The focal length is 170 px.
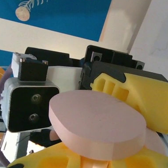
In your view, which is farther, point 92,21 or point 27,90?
point 92,21

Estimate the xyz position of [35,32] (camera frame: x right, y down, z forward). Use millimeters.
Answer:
(-188, -199, 677)

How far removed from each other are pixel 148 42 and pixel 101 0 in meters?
0.24

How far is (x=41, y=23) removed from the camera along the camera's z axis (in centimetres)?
66.3

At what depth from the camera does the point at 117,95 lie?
4.65 inches

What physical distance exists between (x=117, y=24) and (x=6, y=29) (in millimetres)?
432

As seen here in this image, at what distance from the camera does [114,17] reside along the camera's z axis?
68.1 cm

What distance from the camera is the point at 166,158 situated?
2.58 inches

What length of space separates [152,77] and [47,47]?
2.128 feet

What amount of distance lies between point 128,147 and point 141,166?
0.01 meters

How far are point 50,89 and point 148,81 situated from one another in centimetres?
7.6

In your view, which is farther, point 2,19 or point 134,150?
point 2,19

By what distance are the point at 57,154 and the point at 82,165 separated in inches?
0.75

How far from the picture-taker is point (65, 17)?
660 mm

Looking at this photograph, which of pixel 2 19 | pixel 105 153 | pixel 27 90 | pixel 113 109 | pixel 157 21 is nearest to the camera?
pixel 105 153

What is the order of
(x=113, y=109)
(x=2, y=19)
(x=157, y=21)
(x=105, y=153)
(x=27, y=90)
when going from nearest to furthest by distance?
(x=105, y=153) → (x=113, y=109) → (x=27, y=90) → (x=157, y=21) → (x=2, y=19)

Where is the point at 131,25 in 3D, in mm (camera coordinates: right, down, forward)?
(198, -242, 706)

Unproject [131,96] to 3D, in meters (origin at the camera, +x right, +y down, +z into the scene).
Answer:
(0.030, 0.008, 0.108)

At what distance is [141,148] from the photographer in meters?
0.07

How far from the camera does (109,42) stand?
0.73 m

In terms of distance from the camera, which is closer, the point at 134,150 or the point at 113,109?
the point at 134,150

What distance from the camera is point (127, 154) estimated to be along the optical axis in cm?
6.9

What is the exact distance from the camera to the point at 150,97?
103 mm
